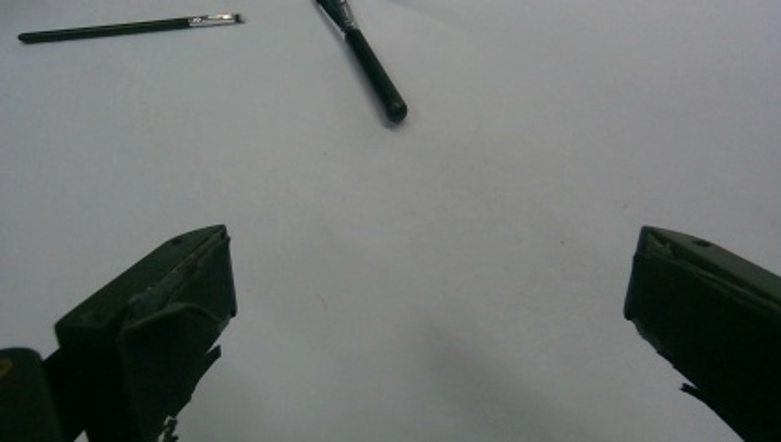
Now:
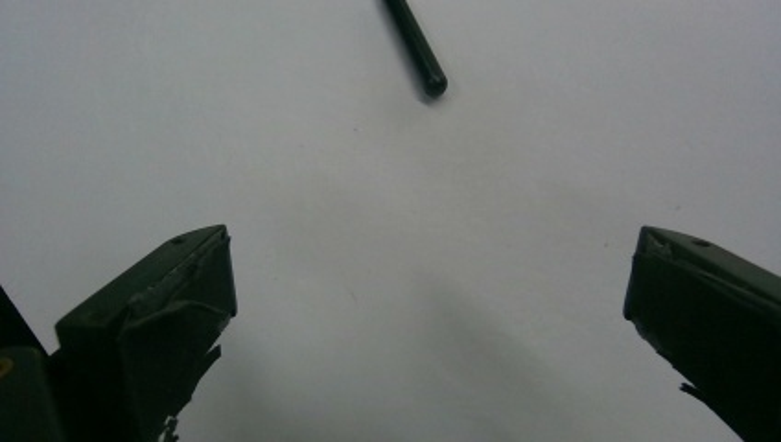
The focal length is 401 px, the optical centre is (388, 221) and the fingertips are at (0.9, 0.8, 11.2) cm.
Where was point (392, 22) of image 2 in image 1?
[356, 62]
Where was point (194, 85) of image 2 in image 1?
[175, 122]
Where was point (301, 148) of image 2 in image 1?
[274, 172]
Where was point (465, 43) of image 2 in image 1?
[423, 76]
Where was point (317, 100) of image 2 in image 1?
[289, 130]
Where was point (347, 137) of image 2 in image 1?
[317, 160]
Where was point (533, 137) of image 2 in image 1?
[489, 152]
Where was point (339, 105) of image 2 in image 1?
[310, 133]
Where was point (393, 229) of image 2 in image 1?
[362, 239]
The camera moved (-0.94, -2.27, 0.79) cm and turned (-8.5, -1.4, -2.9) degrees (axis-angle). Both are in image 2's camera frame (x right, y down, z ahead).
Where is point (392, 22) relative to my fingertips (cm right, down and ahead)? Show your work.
Same point in image 1: (356, 62)
Lens distortion: small
Without the rotation = (356, 62) rotated by (8.5, 1.4, 2.9) degrees = (374, -13)
Disparity in y = -13 - 22 = -35 px
Pixels from centre = -13 - 221 = -234 px
Depth = (focal length * move down - pixels from centre * move ahead) / disparity = (401 * (-2.27) - (-234) * 0.79) / (-35) = (-910.27 - (-184.86)) / (-35) = -725.41 / (-35) = 20.7 cm
Right of the camera = (x - centre x) * depth / focal length = (392 - 388) * 20.7 / 401 = 0.2 cm
Down from the camera = (y - centre y) * depth / focal length = (22 - 221) * 20.7 / 401 = -10.3 cm
Offset = (right, down, depth) - fingertips = (0.2, -10.3, 20.7) - (0.9, 0.8, 11.2) = (-0.7, -11.1, 9.5) cm
Between the fingers? no
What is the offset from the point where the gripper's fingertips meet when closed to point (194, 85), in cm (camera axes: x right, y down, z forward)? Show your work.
Same point in image 1: (175, 122)
Lens distortion: small
Without the rotation = (175, 122) rotated by (8.5, 1.4, 2.9) degrees = (184, 47)
Disparity in y = 47 - 85 = -38 px
Pixels from centre = 47 - 221 = -174 px
Depth = (focal length * move down - pixels from centre * move ahead) / disparity = (401 * (-2.27) - (-174) * 0.79) / (-38) = (-910.27 - (-137.46)) / (-38) = -772.81 / (-38) = 20.3 cm
Right of the camera = (x - centre x) * depth / focal length = (194 - 388) * 20.3 / 401 = -9.8 cm
Down from the camera = (y - centre y) * depth / focal length = (85 - 221) * 20.3 / 401 = -6.9 cm
Offset = (right, down, depth) - fingertips = (-9.8, -6.9, 20.3) - (0.9, 0.8, 11.2) = (-10.7, -7.7, 9.1) cm
Between the fingers? no
